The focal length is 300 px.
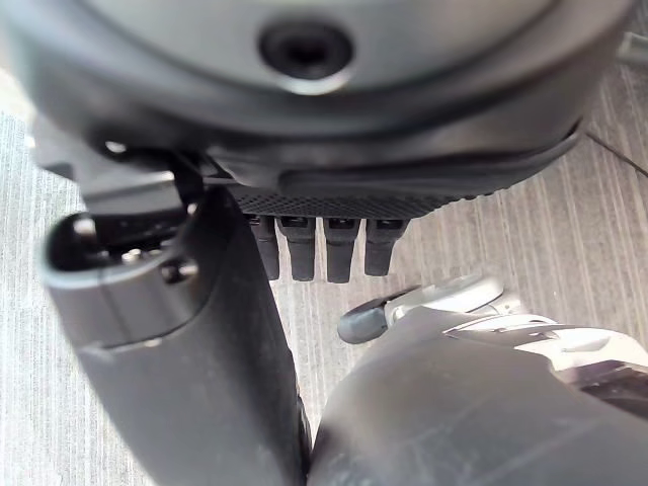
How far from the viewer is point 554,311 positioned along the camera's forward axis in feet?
1.889

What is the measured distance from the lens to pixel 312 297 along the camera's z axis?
0.629m

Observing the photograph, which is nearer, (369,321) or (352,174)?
(352,174)

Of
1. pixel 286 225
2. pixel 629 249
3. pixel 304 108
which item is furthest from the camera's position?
pixel 629 249

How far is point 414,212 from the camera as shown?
97mm

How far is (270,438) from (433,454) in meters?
0.033

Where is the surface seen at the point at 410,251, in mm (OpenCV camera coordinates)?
(175, -4, 610)

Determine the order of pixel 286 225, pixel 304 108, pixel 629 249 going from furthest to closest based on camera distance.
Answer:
pixel 629 249, pixel 286 225, pixel 304 108

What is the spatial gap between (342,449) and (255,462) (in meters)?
0.023

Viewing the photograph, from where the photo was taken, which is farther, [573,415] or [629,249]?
[629,249]

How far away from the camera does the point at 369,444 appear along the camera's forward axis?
73 millimetres

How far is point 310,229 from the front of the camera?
0.137m

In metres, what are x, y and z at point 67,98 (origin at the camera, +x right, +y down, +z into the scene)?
(-0.040, -0.024, 0.047)

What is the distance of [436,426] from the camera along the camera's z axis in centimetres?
7.2

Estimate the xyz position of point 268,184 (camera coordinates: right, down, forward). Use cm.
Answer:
(-1.2, -1.5, 6.7)

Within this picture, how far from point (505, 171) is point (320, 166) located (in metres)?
0.040

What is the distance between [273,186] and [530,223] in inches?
26.14

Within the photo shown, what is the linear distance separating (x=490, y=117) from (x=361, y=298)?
57.0cm

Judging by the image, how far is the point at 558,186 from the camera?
588 millimetres

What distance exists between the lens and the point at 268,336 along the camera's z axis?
65mm

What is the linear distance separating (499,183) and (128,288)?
0.076 m

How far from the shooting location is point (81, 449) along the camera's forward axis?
25.16 inches

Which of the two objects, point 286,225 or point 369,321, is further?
point 369,321
